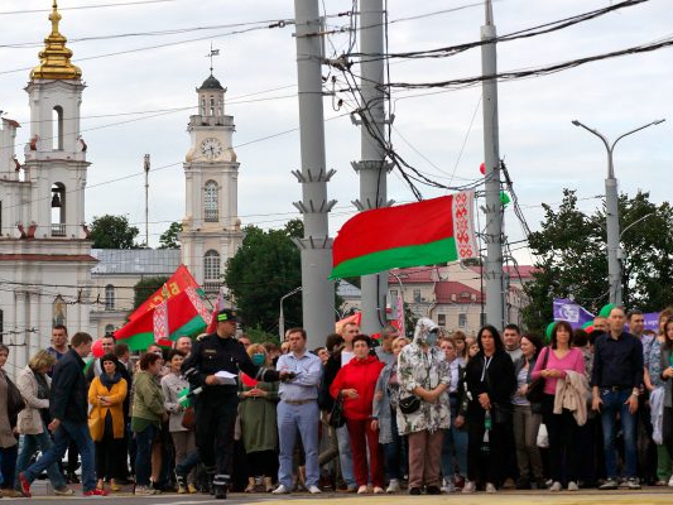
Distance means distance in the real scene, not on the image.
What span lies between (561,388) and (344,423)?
2.62 metres

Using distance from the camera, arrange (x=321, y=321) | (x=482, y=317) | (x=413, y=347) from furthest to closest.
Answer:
(x=482, y=317)
(x=321, y=321)
(x=413, y=347)

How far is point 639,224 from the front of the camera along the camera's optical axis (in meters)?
68.0

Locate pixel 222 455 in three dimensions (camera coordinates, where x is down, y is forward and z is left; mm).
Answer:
(2062, 19311, 1156)

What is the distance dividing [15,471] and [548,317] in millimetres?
43168

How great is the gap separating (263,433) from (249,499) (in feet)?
8.47

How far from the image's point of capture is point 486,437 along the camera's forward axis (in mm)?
19987

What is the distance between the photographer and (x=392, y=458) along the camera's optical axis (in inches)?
819

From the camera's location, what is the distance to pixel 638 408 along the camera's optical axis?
65.0 ft

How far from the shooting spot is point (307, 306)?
2403 centimetres

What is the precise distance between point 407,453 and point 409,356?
197 centimetres

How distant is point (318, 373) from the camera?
20890 millimetres

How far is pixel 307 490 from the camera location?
69.2 ft

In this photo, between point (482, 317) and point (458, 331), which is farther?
point (482, 317)

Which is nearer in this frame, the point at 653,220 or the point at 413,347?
the point at 413,347

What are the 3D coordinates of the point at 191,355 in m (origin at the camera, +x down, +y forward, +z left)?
(1.06, 19.53, 1.49)

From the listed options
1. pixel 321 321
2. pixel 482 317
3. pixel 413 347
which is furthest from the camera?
pixel 482 317

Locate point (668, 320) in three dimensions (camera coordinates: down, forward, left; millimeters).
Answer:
(692, 19459, -3403)

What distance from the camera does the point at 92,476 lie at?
21.2 metres

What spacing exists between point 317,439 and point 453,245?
4.20m

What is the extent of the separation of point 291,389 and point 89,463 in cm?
241

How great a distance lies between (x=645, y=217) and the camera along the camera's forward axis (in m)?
62.3

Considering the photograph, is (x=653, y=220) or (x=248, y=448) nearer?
(x=248, y=448)
